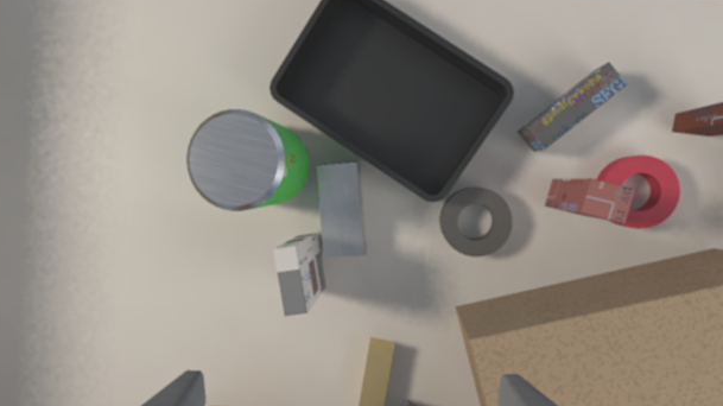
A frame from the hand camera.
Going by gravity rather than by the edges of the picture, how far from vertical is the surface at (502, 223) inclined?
90°
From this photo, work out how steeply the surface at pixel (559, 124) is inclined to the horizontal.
0°
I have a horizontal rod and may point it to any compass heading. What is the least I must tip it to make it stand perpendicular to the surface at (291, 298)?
90°
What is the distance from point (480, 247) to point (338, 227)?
124 millimeters
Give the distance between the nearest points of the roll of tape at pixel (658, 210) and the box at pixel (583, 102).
48 millimeters
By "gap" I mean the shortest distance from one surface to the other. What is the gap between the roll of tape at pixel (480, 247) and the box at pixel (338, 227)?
68 millimeters
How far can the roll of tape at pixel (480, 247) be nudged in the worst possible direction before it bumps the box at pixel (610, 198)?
32 millimeters
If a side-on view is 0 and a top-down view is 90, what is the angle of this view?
85°
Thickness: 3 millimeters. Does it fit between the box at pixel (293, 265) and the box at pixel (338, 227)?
Yes
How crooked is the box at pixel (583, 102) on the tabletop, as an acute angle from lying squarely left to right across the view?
39°
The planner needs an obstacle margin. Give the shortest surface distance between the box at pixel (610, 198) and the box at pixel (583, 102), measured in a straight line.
28 millimeters
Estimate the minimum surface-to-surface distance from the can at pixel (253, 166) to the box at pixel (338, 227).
9 millimeters
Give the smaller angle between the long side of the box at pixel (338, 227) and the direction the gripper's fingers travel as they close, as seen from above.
85°
